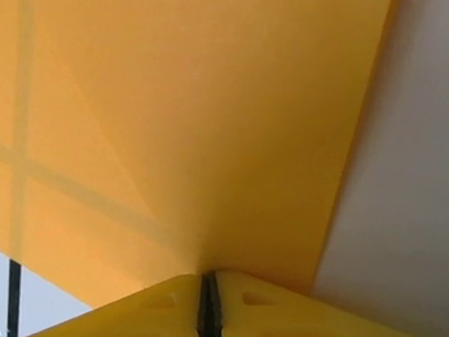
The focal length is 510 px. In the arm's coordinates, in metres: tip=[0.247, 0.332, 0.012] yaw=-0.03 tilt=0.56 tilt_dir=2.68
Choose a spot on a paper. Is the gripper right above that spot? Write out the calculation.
Paper: pixel (176, 27)
Where the gripper would land: (215, 295)
Error right in the picture ≈ -0.005 m
Error up in the picture ≈ 0.049 m
Picture right, in the arm's axes = (cos(yaw), sin(yaw)) = (cos(-0.03), sin(-0.03)) = (1.000, -0.030)
Picture up, in the arm's axes = (-sin(yaw), cos(yaw)) = (0.030, 1.000)
Move = error right × picture right + error up × picture up = -0.005 × (1.000, -0.030) + 0.049 × (0.030, 1.000) = (-0.004, 0.049) m
New position = tip + move = (0.247, 0.332) + (-0.004, 0.049) = (0.243, 0.381) m
Length of the move = √((-0.004)² + 0.049²) = 0.049 m
Lined up (within 0.02 m)? 0.049 ≥ 0.02, so no
